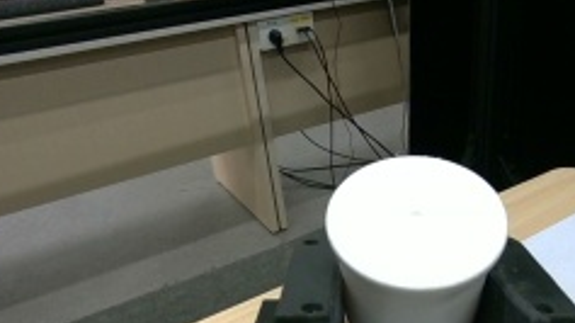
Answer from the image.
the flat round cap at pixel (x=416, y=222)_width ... 0.029m
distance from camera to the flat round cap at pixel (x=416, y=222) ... 0.084m
